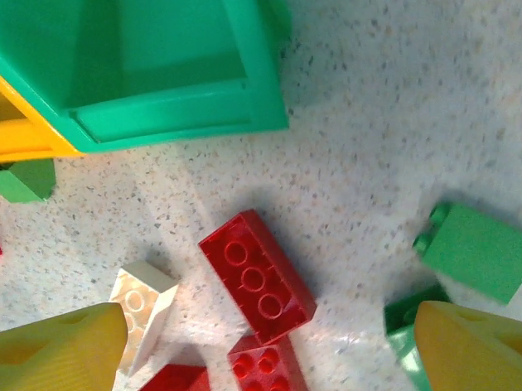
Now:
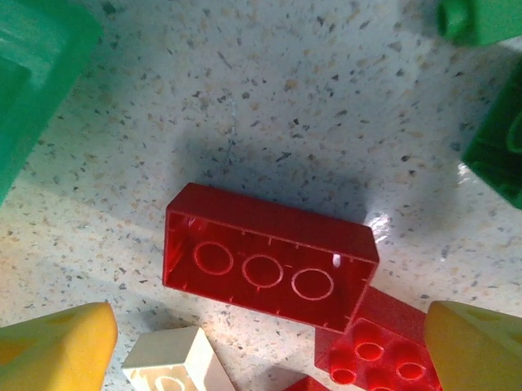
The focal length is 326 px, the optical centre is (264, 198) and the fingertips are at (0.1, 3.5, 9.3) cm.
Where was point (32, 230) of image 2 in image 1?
[143, 156]
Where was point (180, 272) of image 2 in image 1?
[211, 245]
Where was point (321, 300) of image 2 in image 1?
[266, 318]
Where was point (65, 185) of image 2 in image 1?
[187, 154]
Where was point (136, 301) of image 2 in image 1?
[155, 239]
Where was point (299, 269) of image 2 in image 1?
[271, 293]
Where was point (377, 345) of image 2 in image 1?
[272, 366]
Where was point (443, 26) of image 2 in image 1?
[414, 243]
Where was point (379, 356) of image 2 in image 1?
[268, 373]
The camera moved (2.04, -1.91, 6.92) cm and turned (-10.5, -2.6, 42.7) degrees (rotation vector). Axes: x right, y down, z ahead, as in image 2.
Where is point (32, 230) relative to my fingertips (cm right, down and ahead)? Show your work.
In image 1: (143, 156)
Lens distortion: small
With the camera's turn undone = (143, 156) rotated by (10.5, 2.6, -42.7) degrees = (139, 190)
Shift in x = 139 − 32 = 107 px
Pixels from centre = 139 − 264 = -125 px
Depth = (focal length × move right − pixels from centre × move ahead) ÷ shift = (326 × 2.04 − (-125) × 6.92) ÷ 107 = (665.04 − (-865)) ÷ 107 = 1530.04 ÷ 107 = 14.3 cm
Right of the camera = (x − centre x) × depth ÷ focal length = (32 − 264) × 14.3 ÷ 326 = -10.2 cm
Down from the camera = (y − centre y) × depth ÷ focal length = (230 − 198) × 14.3 ÷ 326 = 1.4 cm
Offset = (right, down, depth) − fingertips = (-10.2, 1.4, 14.3) − (0.1, 3.5, 9.3) = (-10.3, -2.1, 5.0) cm
Is that point where the fingertips would close? no
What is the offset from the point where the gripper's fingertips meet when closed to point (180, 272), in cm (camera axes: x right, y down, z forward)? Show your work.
In image 1: (211, 245)
Lens distortion: small
With the camera's turn undone = (211, 245) rotated by (10.5, 2.6, -42.7) degrees = (249, 208)
Shift in x = 249 − 180 = 69 px
Pixels from centre = 249 − 264 = -15 px
Depth = (focal length × move right − pixels from centre × move ahead) ÷ shift = (326 × 2.04 − (-15) × 6.92) ÷ 69 = (665.04 − (-103.8)) ÷ 69 = 768.84 ÷ 69 = 11.1 cm
Right of the camera = (x − centre x) × depth ÷ focal length = (180 − 264) × 11.1 ÷ 326 = -2.9 cm
Down from the camera = (y − centre y) × depth ÷ focal length = (272 − 198) × 11.1 ÷ 326 = 2.5 cm
Offset = (right, down, depth) − fingertips = (-2.9, 2.5, 11.1) − (0.1, 3.5, 9.3) = (-3.0, -1.0, 1.8) cm
Is that point where the fingertips would close? no
